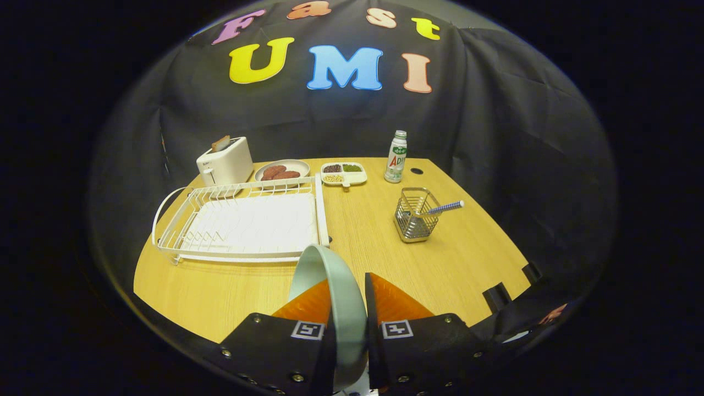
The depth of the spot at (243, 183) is 42.4 cm.
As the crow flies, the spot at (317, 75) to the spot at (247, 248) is 83.0 cm.
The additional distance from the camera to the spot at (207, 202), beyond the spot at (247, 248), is 10.9 cm.
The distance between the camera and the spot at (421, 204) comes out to 39.1 cm.
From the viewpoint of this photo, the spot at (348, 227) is 39.8 cm away.
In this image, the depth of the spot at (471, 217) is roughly 43.1 cm.
